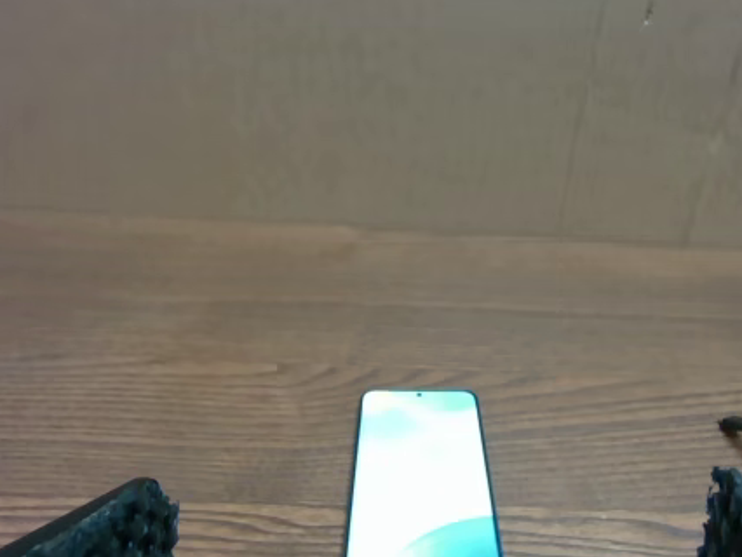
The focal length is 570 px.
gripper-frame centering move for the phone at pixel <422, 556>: 0.010 meters left, 0.150 meters down
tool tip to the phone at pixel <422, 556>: 0.190 meters
